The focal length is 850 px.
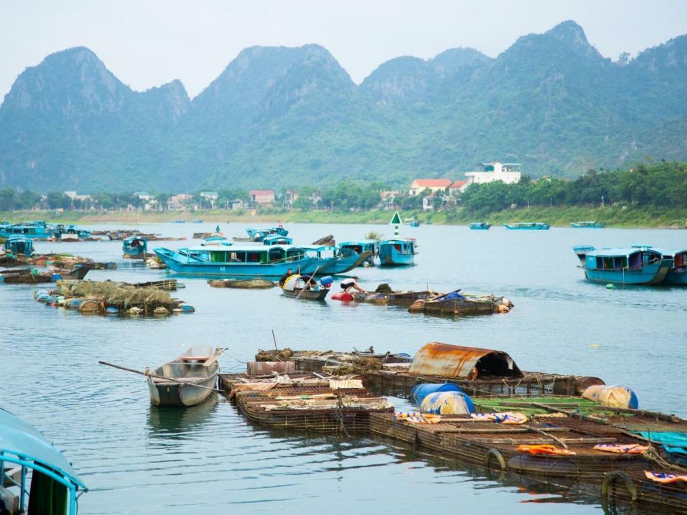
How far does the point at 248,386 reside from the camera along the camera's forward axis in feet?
69.1

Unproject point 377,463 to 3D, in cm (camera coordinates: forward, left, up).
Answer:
(1613, -65, -389)

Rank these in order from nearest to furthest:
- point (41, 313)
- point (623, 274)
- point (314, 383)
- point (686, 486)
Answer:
point (686, 486)
point (314, 383)
point (41, 313)
point (623, 274)

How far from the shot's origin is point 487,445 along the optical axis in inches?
606

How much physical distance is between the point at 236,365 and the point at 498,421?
455 inches

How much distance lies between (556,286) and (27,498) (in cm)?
4659

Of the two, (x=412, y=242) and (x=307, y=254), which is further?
(x=412, y=242)

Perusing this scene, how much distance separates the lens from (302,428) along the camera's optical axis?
712 inches

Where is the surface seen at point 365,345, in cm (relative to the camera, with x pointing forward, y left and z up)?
(3116, -80, -321)

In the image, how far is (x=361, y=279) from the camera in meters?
59.7

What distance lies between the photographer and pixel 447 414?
17925 millimetres

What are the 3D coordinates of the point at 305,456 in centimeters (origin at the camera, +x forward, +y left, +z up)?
(1657, 75, -388)

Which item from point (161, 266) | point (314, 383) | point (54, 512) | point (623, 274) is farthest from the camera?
point (161, 266)

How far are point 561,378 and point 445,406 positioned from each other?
4306mm

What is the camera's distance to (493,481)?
14878 mm

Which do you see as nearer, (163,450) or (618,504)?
(618,504)

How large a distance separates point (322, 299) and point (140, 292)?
407 inches

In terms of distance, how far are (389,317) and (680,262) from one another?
80.2 feet

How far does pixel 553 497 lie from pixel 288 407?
6481 mm

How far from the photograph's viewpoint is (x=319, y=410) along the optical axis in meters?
18.1

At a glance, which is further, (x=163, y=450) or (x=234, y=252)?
(x=234, y=252)

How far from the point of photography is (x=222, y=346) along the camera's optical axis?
30650mm

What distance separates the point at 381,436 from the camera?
17.6 meters
